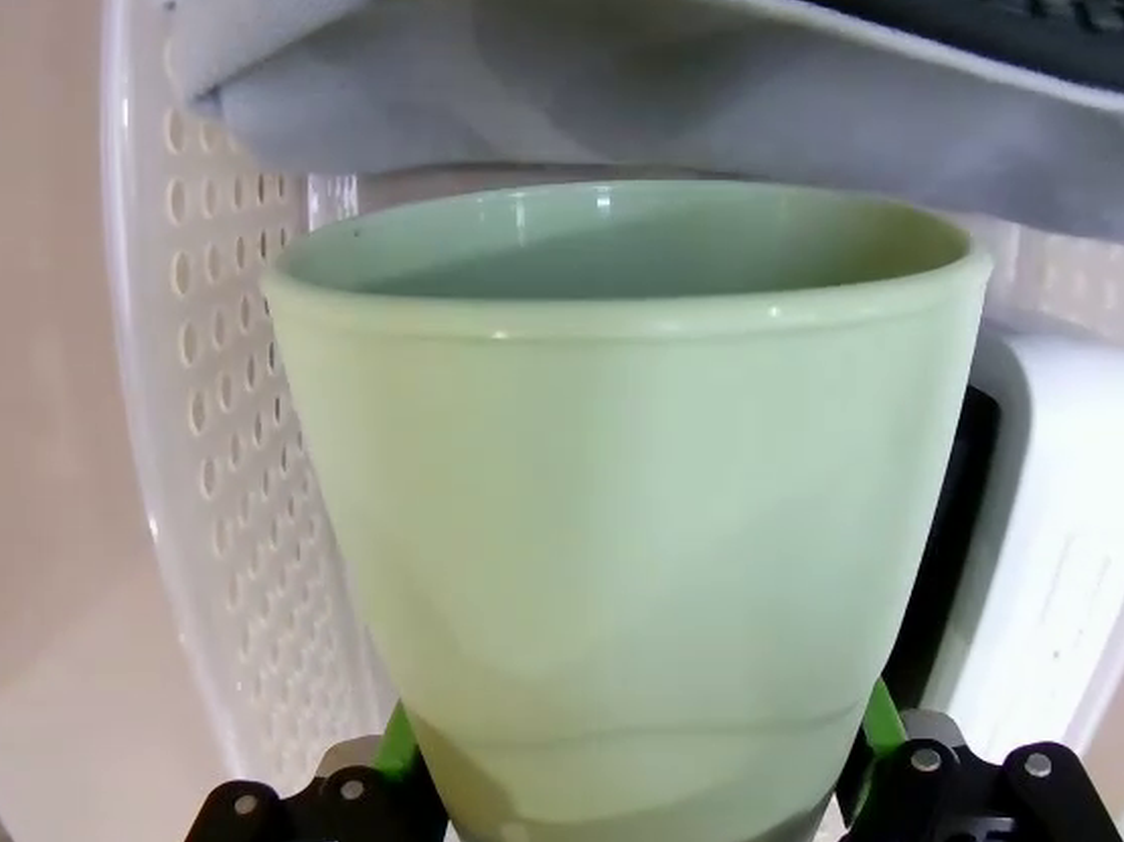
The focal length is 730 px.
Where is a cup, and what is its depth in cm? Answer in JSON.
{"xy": [622, 535], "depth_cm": 6.3}
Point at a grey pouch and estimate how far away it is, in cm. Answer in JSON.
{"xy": [645, 90], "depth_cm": 10.9}
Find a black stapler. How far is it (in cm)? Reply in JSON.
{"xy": [956, 551], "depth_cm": 14.8}
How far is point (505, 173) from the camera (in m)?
0.17
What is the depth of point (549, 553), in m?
0.07
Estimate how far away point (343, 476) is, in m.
0.07
